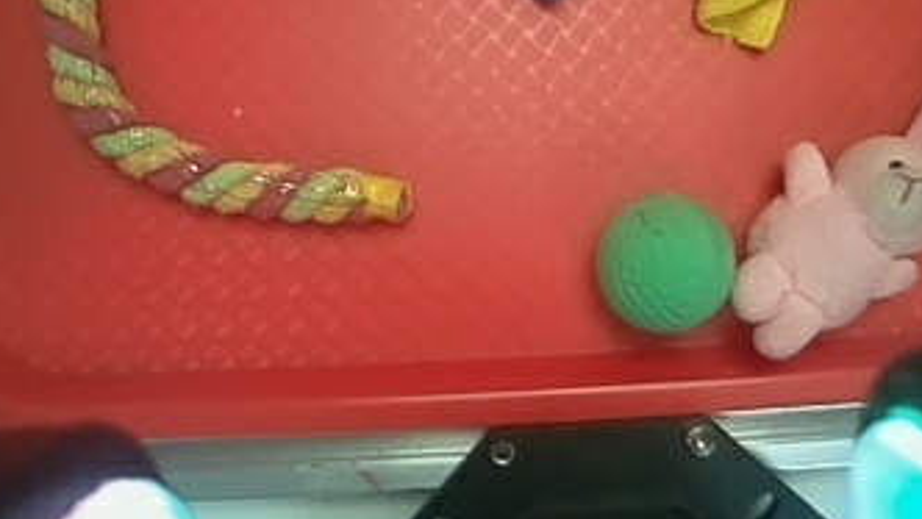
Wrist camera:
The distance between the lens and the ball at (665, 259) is 255 mm.
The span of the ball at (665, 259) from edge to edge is 38 mm.
